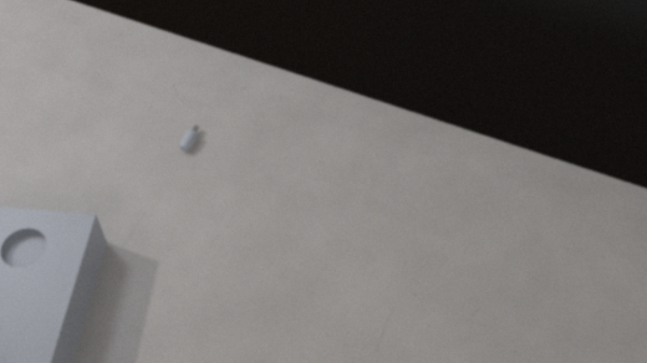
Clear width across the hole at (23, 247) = 3.9 cm
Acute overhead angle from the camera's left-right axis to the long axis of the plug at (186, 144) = 69°
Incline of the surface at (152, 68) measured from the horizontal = 0°
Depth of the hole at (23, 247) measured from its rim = 0.9 cm
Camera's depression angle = 55°
